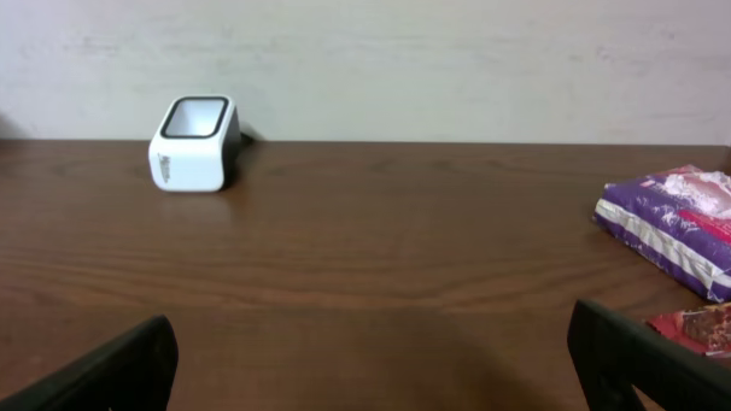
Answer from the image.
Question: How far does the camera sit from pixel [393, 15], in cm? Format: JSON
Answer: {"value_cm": 51.4}

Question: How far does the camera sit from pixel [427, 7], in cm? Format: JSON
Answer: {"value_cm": 50.9}

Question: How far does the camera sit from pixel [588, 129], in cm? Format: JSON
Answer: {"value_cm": 60.0}

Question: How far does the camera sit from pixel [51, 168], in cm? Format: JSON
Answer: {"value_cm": 53.3}

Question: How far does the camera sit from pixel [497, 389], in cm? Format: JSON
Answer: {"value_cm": 26.1}

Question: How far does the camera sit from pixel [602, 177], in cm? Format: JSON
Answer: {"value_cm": 51.8}

